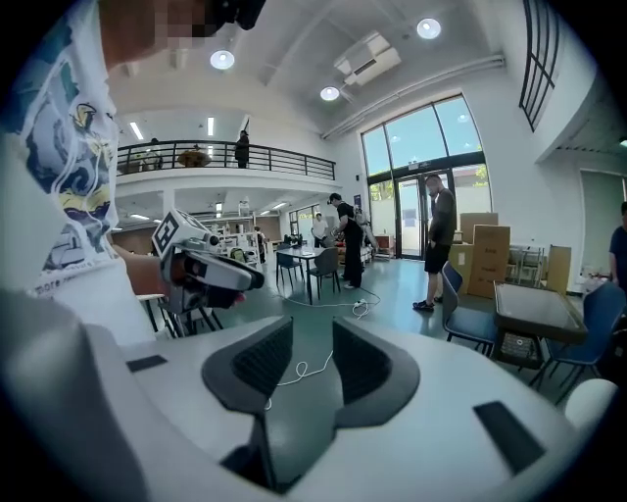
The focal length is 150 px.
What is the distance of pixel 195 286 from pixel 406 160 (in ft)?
17.244

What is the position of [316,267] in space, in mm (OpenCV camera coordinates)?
(65, 275, 2162)

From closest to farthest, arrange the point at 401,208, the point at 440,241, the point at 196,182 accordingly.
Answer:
the point at 440,241
the point at 196,182
the point at 401,208

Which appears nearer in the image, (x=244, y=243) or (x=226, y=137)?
(x=244, y=243)

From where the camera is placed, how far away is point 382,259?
4446 mm

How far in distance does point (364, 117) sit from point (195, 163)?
5.506 metres

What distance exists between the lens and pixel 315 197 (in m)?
6.443

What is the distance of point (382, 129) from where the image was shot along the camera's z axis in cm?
388.6

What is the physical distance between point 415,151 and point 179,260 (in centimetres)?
525.8

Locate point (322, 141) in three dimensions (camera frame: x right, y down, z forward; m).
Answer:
(0.414, -4.283, 5.177)

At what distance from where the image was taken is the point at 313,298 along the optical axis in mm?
2398

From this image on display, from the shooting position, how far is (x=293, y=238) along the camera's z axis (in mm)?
6813

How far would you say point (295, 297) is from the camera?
2.489 m

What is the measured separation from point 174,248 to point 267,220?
7.502 m

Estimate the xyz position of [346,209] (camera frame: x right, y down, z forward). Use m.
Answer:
(0.596, -0.692, 2.527)

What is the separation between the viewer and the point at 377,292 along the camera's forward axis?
234.1 centimetres

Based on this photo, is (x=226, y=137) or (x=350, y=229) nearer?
(x=350, y=229)

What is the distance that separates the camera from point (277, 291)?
2.776 metres

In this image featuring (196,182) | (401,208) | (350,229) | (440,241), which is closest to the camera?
(440,241)

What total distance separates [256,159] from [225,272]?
489.3 cm

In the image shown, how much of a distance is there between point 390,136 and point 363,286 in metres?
4.702

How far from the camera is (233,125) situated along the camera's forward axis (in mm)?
4504

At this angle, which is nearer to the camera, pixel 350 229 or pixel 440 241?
pixel 440 241
